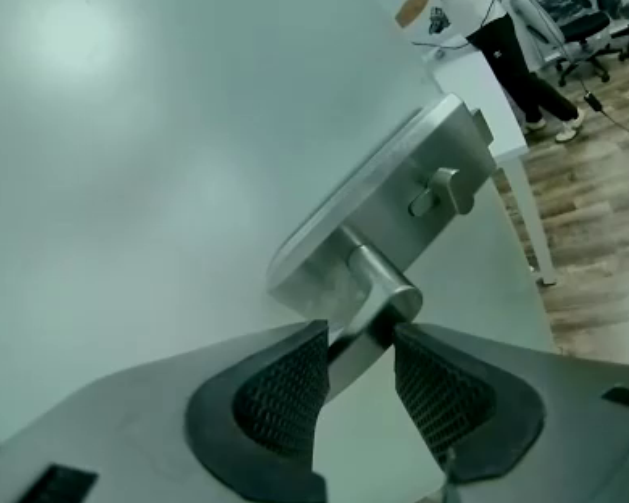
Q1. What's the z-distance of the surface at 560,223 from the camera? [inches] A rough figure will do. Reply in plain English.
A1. The z-distance from the camera to the surface at 560,223 is 33 inches.

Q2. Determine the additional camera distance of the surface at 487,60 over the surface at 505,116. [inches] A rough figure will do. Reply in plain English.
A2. The surface at 487,60 sits deeper in the scene than the surface at 505,116, by 17 inches.

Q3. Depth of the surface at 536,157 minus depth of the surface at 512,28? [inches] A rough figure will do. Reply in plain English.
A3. How much farther the surface at 536,157 is than the surface at 512,28 from the camera: 14 inches.

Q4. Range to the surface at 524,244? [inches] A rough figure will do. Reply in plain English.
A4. The depth of the surface at 524,244 is 39 inches.

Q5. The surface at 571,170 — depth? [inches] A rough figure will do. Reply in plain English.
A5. The surface at 571,170 has a depth from the camera of 34 inches.

